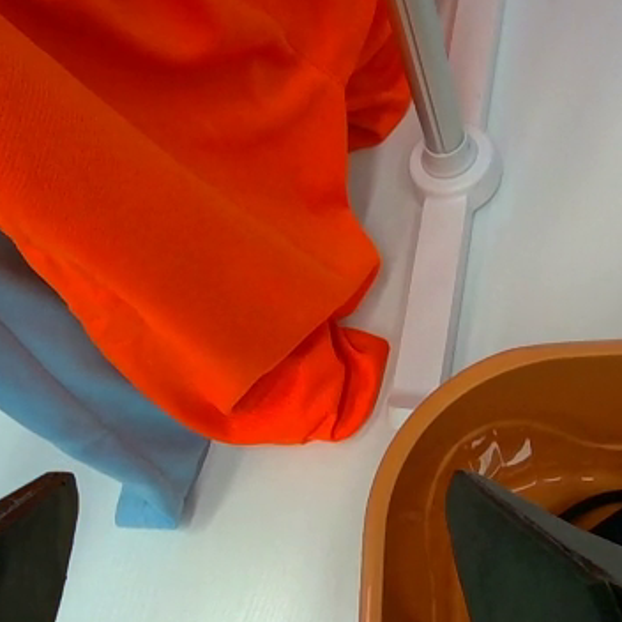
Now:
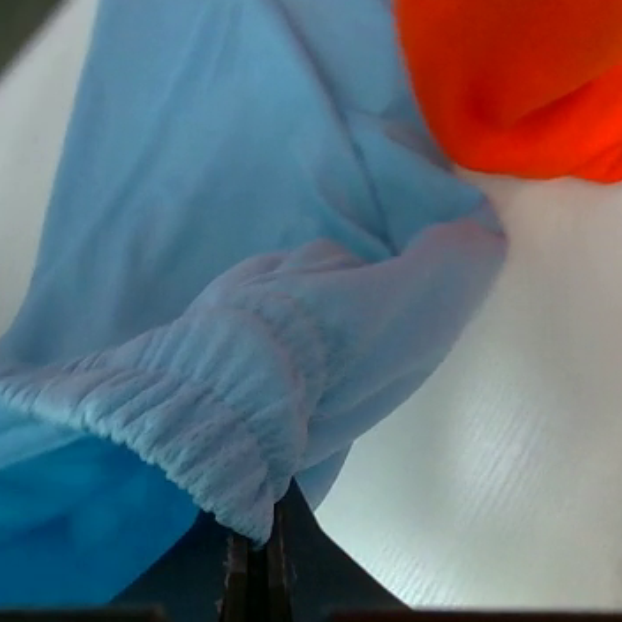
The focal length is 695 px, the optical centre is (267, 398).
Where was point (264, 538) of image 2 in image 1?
on the gripper
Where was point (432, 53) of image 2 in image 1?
[144, 383]
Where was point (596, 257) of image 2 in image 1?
[347, 494]
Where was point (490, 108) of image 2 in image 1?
[212, 406]
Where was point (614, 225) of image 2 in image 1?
[355, 468]
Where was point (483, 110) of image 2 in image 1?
[208, 408]
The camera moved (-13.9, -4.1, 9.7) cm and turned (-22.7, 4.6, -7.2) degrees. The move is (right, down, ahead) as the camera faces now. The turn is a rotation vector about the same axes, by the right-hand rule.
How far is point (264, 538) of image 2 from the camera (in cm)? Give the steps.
Match in image 1: it moves with the camera, so can't triangulate
Depth by eye ~ 10.5 cm
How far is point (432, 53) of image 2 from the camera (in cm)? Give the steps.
Match in image 1: (144, 383)
Lens distortion: small
With the camera's turn undone = (144, 383) rotated by (22.7, -4.6, 7.2) degrees = (92, 65)
Disparity in x = 92 - 432 = -340 px
Pixels from centre = 92 - 267 = -175 px
Depth = (focal length * move right - pixels from centre * move ahead) / disparity = (695 * (-13.9) - (-175) * 9.7) / (-340) = (-9660.5 - (-1697.5)) / (-340) = -7963 / (-340) = 23.4 cm
